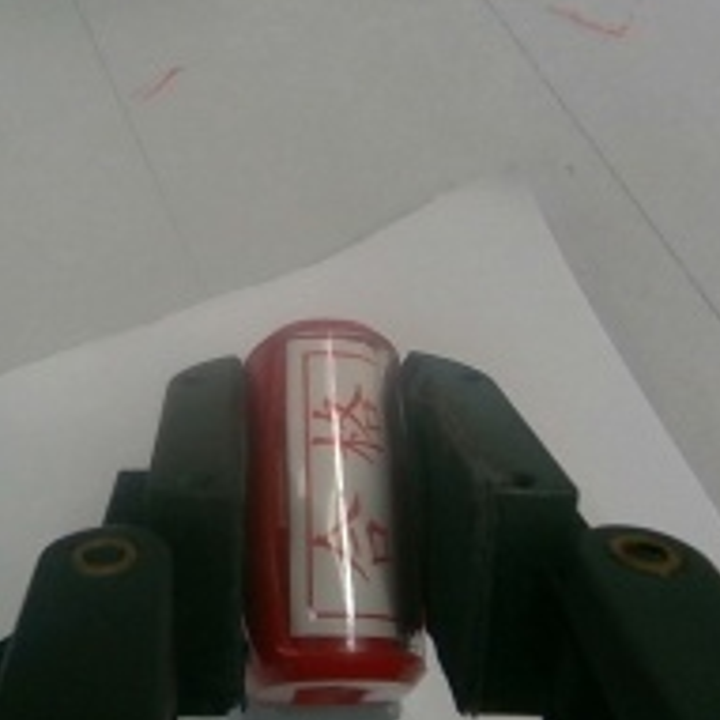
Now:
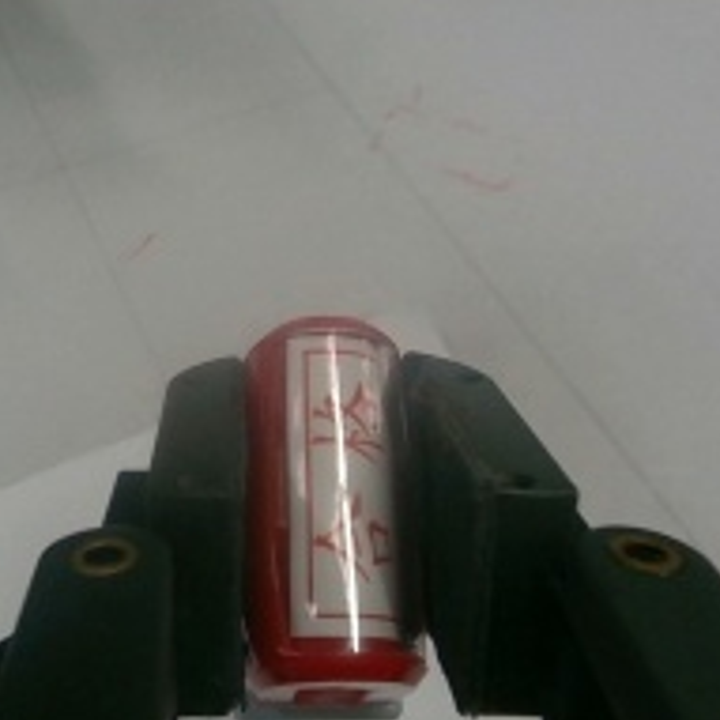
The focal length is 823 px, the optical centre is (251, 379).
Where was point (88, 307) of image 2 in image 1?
[92, 156]
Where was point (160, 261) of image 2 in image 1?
[184, 103]
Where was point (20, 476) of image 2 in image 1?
[0, 369]
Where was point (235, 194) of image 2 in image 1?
[282, 22]
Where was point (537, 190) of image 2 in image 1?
[662, 38]
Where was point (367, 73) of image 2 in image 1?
out of view
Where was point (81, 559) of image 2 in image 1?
on the gripper
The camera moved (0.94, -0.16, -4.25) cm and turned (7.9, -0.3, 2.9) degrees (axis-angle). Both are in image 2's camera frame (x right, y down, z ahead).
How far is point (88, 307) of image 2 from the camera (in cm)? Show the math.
Same point in image 1: (92, 156)
Lens distortion: small
With the camera's turn undone = (92, 156) rotated by (-7.9, 0.3, -2.9) degrees = (93, 282)
Shift in y = 282 - 307 = -25 px
Pixels from centre = 282 - 379 = -97 px
Depth = (focal length × move down - pixels from centre × move ahead) / shift = (823 × (-0.16) - (-97) × (-4.25)) / (-25) = (-131.68 - 412.25) / (-25) = -543.93 / (-25) = 21.8 cm
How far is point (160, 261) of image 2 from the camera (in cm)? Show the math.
Same point in image 1: (184, 103)
Lens distortion: small
With the camera's turn undone = (184, 103) rotated by (-7.9, 0.3, -2.9) degrees = (180, 228)
Shift in y = 228 - 261 = -33 px
Pixels from centre = 228 - 379 = -151 px
Depth = (focal length × move down - pixels from centre × move ahead) / shift = (823 × (-0.16) - (-151) × (-4.25)) / (-33) = (-131.68 - 641.75) / (-33) = -773.43 / (-33) = 23.4 cm
